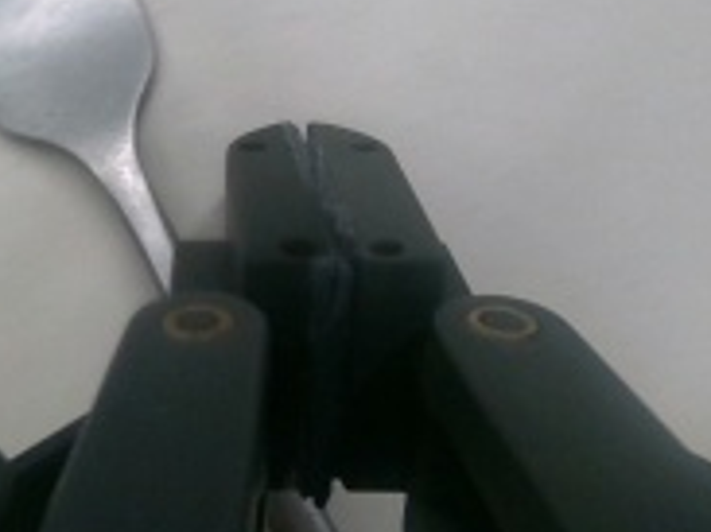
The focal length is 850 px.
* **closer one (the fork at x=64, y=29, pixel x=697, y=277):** the fork at x=64, y=29
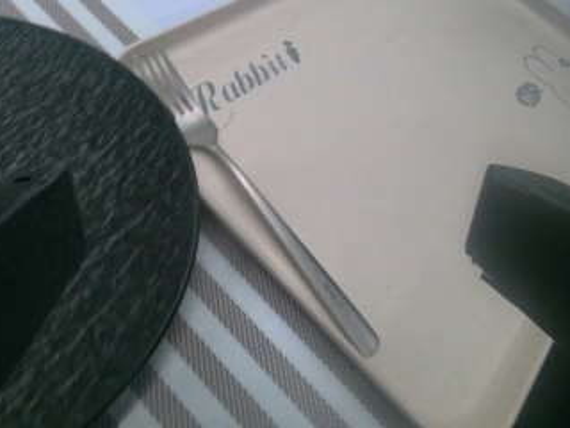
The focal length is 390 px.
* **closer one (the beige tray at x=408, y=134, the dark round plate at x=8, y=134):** the dark round plate
